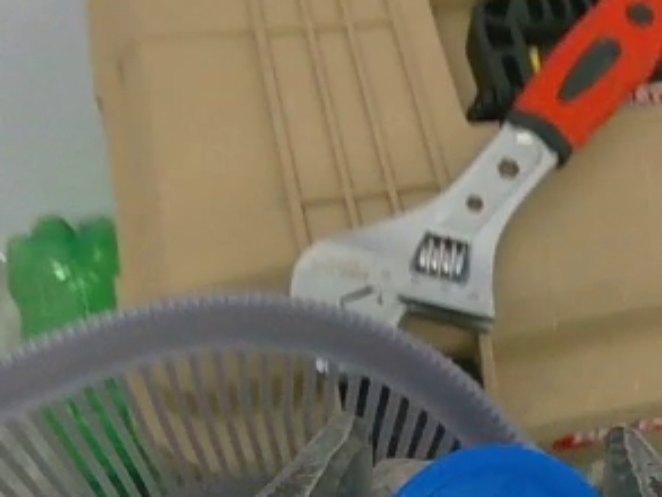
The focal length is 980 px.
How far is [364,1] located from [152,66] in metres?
0.091

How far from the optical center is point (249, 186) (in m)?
0.374

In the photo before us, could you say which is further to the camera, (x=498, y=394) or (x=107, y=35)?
(x=107, y=35)

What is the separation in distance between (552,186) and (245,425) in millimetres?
145

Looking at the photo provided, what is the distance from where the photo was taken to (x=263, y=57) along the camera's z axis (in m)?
0.403

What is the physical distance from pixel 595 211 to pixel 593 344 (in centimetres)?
5.1

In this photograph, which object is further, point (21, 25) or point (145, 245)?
point (21, 25)

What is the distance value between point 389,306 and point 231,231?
2.76 inches

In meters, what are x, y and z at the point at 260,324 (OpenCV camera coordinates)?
(-0.017, 0.020, 0.257)

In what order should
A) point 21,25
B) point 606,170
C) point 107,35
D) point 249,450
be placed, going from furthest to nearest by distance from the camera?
point 21,25
point 107,35
point 606,170
point 249,450

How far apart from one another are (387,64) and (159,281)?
127 mm

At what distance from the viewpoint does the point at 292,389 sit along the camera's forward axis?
332 mm

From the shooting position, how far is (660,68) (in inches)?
15.89

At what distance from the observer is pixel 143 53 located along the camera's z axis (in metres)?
0.407

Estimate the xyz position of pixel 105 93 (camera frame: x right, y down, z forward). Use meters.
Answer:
(-0.089, -0.062, 0.432)

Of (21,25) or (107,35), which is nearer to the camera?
(107,35)

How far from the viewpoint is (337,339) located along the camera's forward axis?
0.257 metres

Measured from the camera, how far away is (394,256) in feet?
1.108

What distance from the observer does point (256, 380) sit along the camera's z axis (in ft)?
1.093

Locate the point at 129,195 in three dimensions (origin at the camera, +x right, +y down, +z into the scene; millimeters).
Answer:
(-73, -19, 398)

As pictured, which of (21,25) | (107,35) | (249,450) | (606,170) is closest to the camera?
(249,450)

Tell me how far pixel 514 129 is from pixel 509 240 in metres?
0.042

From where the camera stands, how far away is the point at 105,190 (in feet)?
1.925
